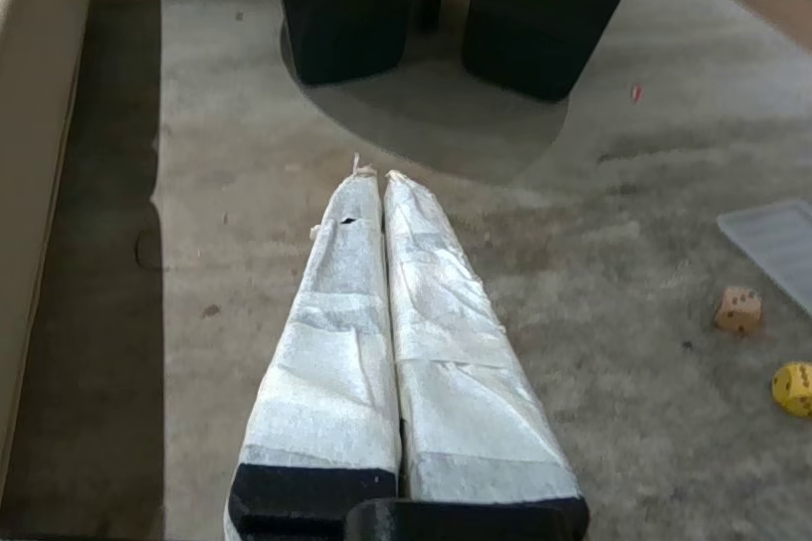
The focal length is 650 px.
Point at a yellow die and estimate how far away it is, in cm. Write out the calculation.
Pixel: (801, 379)
Endpoints: (798, 415), (809, 363)
Size in pixels = sqrt((809 - 798)^2 + (415 - 363)^2) = 53 px
Physical size ≈ 6.8 cm
Depth = focal length * physical size / size in pixels = 650 * 6.8 / 53 = 83.4 cm
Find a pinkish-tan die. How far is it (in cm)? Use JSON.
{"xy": [739, 312], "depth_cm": 90.1}
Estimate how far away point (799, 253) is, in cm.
104.7
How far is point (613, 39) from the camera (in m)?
1.557
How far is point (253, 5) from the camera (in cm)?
164.3
